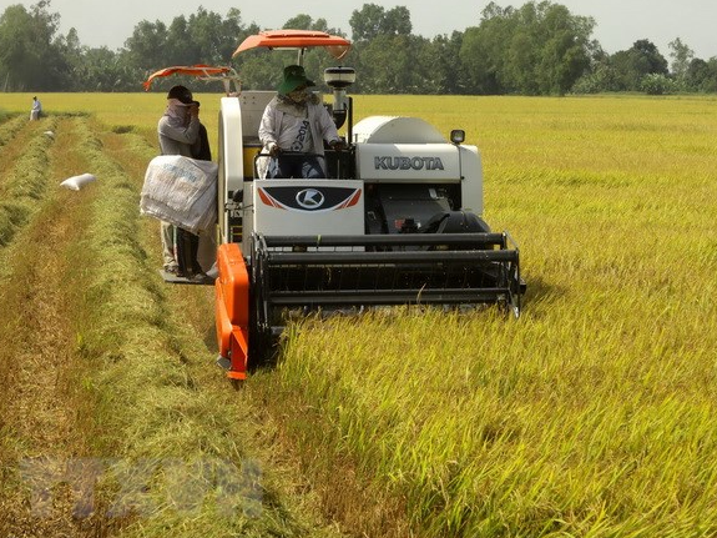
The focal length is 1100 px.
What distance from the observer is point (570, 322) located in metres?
6.71

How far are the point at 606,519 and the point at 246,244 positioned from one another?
175 inches

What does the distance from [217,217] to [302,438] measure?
12.9 ft

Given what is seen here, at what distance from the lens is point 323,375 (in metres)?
5.72

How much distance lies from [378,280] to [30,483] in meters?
3.05

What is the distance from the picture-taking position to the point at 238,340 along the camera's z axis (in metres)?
6.44

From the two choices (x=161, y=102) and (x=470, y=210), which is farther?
(x=161, y=102)

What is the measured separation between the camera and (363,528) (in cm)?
453

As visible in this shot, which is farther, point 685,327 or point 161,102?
point 161,102

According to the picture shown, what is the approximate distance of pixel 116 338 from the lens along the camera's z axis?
7499 millimetres

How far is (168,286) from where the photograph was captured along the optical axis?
994cm

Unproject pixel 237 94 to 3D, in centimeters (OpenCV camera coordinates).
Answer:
(-97, -141, 889)

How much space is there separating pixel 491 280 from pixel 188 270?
2897 millimetres

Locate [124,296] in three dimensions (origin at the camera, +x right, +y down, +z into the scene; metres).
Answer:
(-1.84, 0.22, 8.67)

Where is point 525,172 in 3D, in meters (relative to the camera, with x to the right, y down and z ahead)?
(3.03, -1.74, 20.00)

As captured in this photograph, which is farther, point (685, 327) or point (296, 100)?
point (296, 100)

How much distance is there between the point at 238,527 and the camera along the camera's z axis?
4334 millimetres

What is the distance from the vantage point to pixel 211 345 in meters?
7.88

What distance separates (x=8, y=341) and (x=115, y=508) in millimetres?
3181

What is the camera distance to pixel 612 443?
4.50 meters

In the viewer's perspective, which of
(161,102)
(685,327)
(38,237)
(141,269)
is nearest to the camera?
(685,327)

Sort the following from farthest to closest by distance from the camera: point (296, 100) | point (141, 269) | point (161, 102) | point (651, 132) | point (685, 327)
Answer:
point (161, 102)
point (651, 132)
point (141, 269)
point (296, 100)
point (685, 327)

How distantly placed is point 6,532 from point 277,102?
4.35 m
